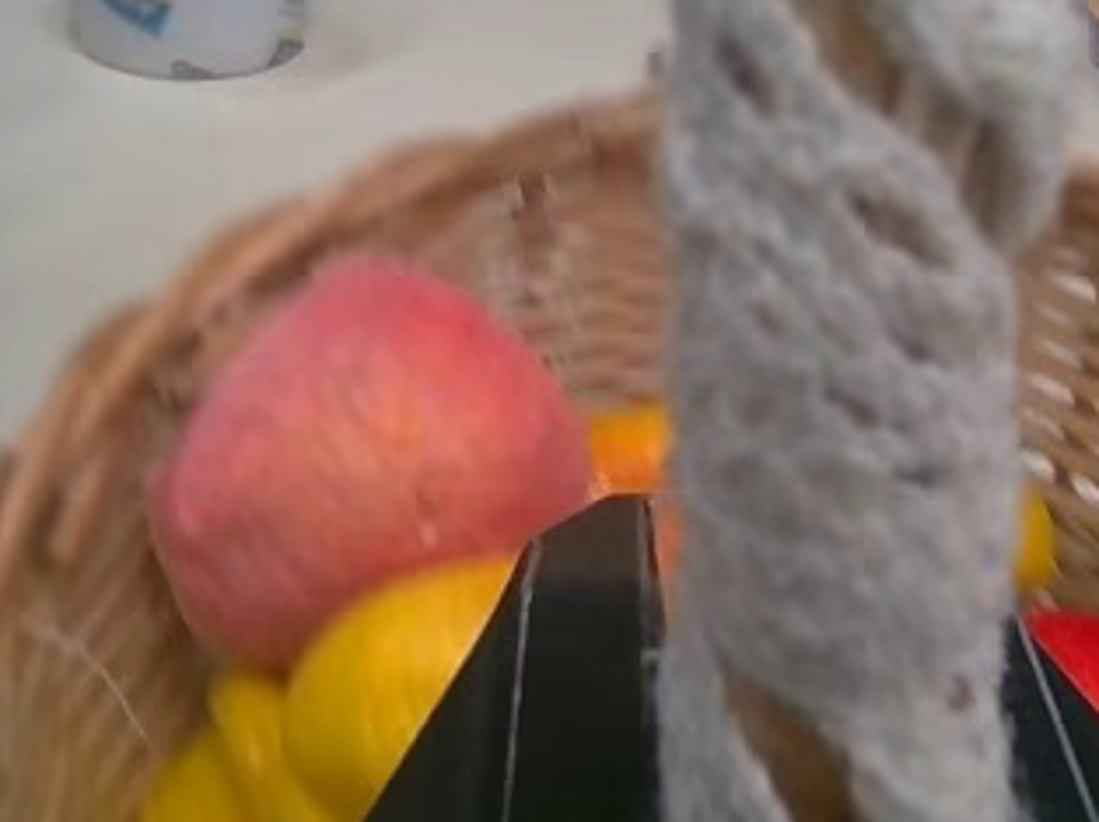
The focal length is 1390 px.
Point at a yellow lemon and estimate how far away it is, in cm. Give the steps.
Position in the image: (386, 655)
Endpoints: (303, 783), (441, 568)
Apparent span = √((441 - 303)² + (783 - 568)²) = 255 px
Real span ≈ 3.0 cm
Depth = focal length · real span / apparent span = 1390 · 3.0 / 255 = 16.4 cm
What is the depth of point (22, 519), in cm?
17.2
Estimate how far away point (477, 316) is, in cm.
20.1
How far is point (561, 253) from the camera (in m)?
0.248
